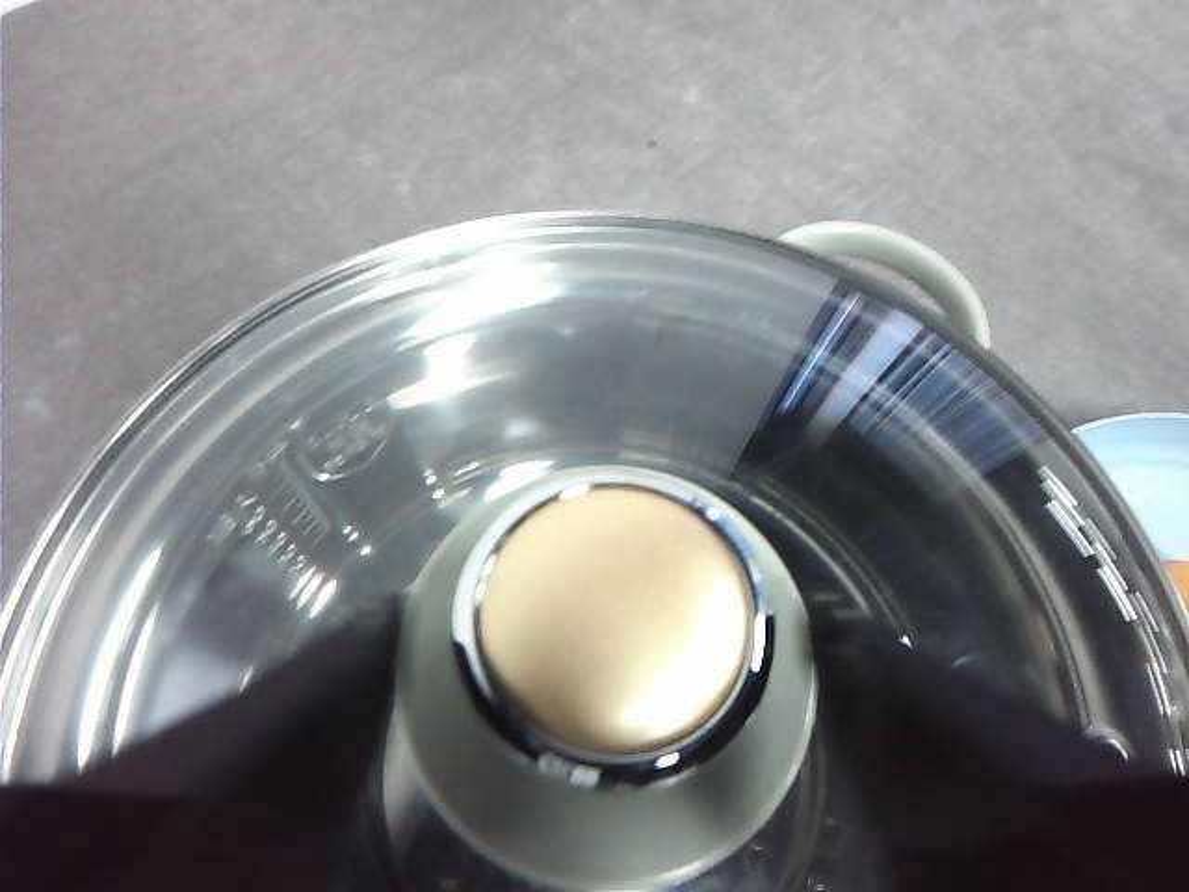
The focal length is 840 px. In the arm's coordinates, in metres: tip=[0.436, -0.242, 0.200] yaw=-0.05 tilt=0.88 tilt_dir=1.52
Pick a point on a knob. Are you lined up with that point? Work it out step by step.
Knob: pixel (617, 642)
Going straight down, the gripper lands at: (607, 617)
Error right in the picture ≈ 0.001 m
Error up in the picture ≈ -0.007 m
Picture right, in the arm's axes = (cos(yaw), sin(yaw)) = (cos(-0.05), sin(-0.05)) = (0.999, -0.050)
Picture up, in the arm's axes = (-sin(yaw), cos(yaw)) = (0.050, 0.999)
Move = error right × picture right + error up × picture up = 0.001 × (0.999, -0.050) + (-0.007) × (0.050, 0.999) = (0.001, -0.007) m
New position = tip + move = (0.436, -0.242) + (0.001, -0.007) = (0.437, -0.249) m
Distance to move = √(0.001² + (-0.007)²) = 0.007 m
Lined up (within 0.02 m)? 0.007 < 0.02, so yes
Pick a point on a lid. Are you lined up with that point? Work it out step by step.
Lid: pixel (560, 372)
Going straight down, the gripper lands at: (607, 617)
Error right in the picture ≈ -0.012 m
Error up in the picture ≈ 0.083 m
Picture right, in the arm's axes = (cos(yaw), sin(yaw)) = (cos(-0.05), sin(-0.05)) = (0.999, -0.050)
Picture up, in the arm's axes = (-sin(yaw), cos(yaw)) = (0.050, 0.999)
Move = error right × picture right + error up × picture up = -0.012 × (0.999, -0.050) + 0.083 × (0.050, 0.999) = (-0.008, 0.084) m
New position = tip + move = (0.436, -0.242) + (-0.008, 0.084) = (0.428, -0.158) m
Distance to move = √((-0.008)² + 0.084²) = 0.084 m
Lined up (within 0.02 m)? 0.084 ≥ 0.02, so no
